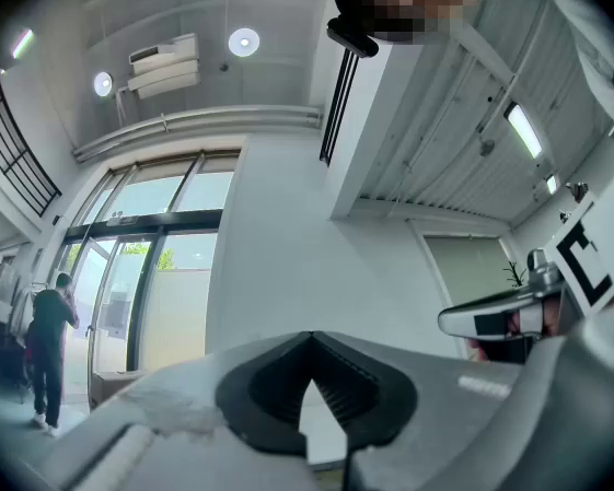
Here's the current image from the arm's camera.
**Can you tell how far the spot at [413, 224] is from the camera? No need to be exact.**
193cm.

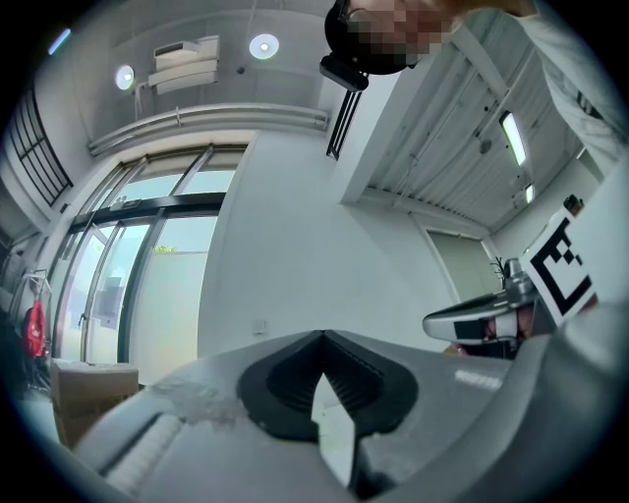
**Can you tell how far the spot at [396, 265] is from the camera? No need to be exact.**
129cm.

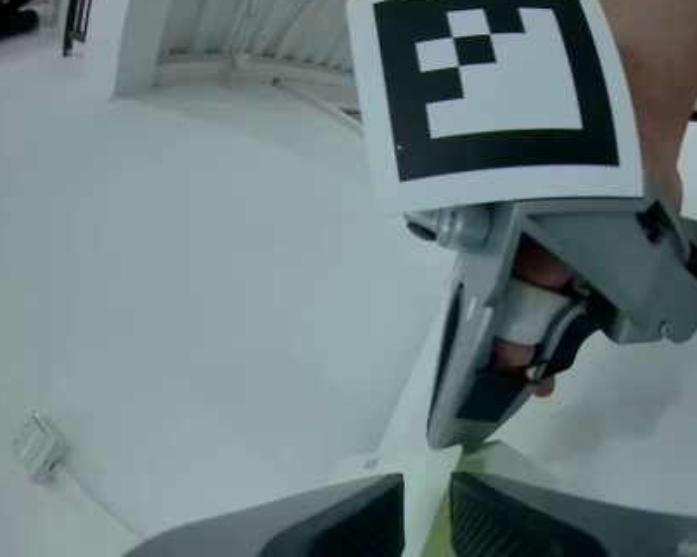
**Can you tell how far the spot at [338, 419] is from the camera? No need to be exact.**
47cm.

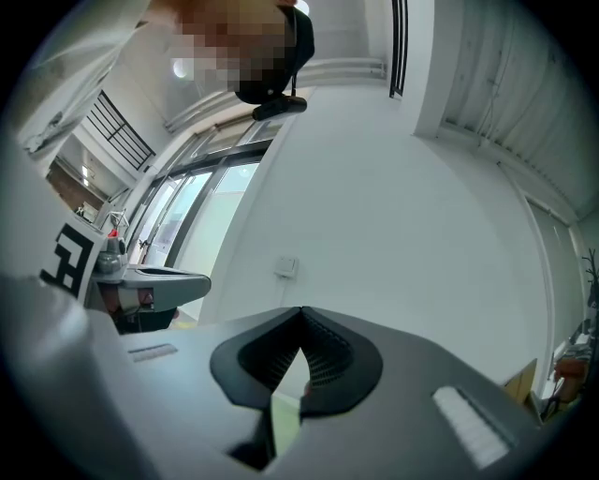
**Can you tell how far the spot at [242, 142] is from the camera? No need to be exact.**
180cm.

